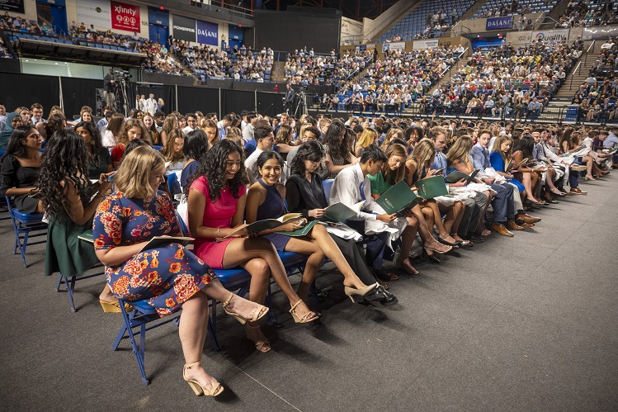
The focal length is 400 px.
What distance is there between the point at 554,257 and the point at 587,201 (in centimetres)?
390

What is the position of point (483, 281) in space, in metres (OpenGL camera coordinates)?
(1.69, -0.73, -3.84)

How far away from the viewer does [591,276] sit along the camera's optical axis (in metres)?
4.09

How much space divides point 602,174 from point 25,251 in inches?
498

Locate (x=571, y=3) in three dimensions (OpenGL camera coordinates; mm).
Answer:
(15024, 11574, -22721)

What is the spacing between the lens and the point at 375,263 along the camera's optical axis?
11.7 feet

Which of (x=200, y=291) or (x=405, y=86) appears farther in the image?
(x=405, y=86)

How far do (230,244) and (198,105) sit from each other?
13.6 m

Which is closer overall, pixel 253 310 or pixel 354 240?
pixel 253 310

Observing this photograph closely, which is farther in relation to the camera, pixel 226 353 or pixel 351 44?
pixel 351 44

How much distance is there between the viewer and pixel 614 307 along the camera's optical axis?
3415 millimetres

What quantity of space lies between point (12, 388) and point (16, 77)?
41.3 feet

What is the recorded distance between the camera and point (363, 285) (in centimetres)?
290

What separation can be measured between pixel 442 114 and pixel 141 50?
14912mm

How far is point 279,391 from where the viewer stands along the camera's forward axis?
2199mm

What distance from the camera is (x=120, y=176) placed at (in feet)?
7.24

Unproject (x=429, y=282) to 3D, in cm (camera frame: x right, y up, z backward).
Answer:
(114, -73, -376)

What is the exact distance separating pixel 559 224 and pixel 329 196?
14.1 feet

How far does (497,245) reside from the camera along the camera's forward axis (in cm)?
494

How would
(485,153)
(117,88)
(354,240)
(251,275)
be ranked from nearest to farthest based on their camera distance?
(251,275)
(354,240)
(485,153)
(117,88)

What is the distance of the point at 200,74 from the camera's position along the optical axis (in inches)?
810

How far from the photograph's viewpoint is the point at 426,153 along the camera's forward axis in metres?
4.49

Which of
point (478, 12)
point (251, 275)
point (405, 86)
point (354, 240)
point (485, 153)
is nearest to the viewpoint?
point (251, 275)
